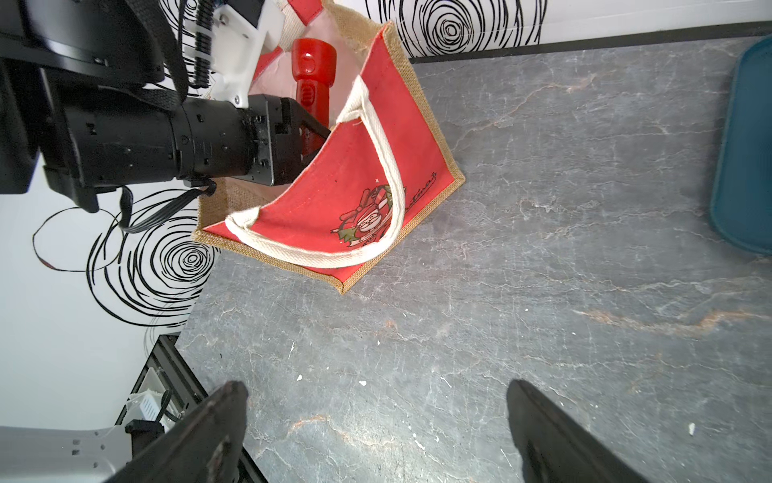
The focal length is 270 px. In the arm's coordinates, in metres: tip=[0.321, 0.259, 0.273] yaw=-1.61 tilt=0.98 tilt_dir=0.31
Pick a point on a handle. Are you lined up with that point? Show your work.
Handle: pixel (239, 220)
Spot straight below the gripper: (484, 382)
Gap right in the picture: about -0.145 m
Gap up in the picture: about 0.113 m
Picture right, in the arm's axes = (cos(yaw), sin(yaw)) = (cos(-1.61), sin(-1.61)) = (-0.039, -0.999)
Picture up, in the arm's axes = (-sin(yaw), cos(yaw)) = (0.999, -0.039)
Move = gap right * picture right + gap up * picture up = -0.145 * (-0.039, -0.999) + 0.113 * (0.999, -0.039) = (0.119, 0.140) m
Target = tip + move = (0.321, 0.259) + (0.119, 0.140) = (0.440, 0.399) m
Distance to move = sqrt(0.119^2 + 0.140^2) = 0.184 m
Lined up (within 0.02 m)? 0.184 >= 0.02, so no
